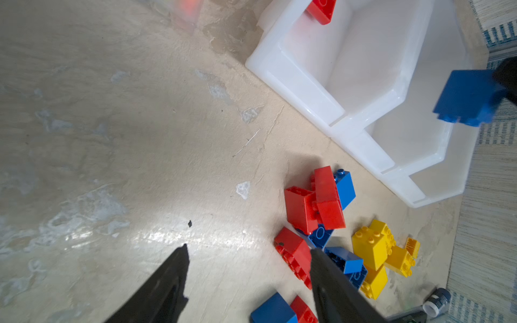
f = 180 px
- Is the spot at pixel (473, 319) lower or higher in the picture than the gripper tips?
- In the picture, the spot at pixel (473, 319) appears lower than the gripper tips.
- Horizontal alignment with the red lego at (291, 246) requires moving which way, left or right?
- For the red lego at (291, 246), it's right.
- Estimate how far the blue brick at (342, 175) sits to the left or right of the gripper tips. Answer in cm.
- It's 12.6 centimetres to the right.
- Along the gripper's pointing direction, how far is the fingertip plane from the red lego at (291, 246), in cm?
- That'd be 6.6 centimetres.
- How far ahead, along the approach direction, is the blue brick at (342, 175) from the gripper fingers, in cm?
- I'd say 13.9 centimetres.
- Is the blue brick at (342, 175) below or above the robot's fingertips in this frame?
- In the frame, the blue brick at (342, 175) is above the robot's fingertips.
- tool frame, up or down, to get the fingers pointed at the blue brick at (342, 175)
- Shift down.
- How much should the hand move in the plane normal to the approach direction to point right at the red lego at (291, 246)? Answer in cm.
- Shift 4.7 centimetres to the right and 7.4 centimetres down.
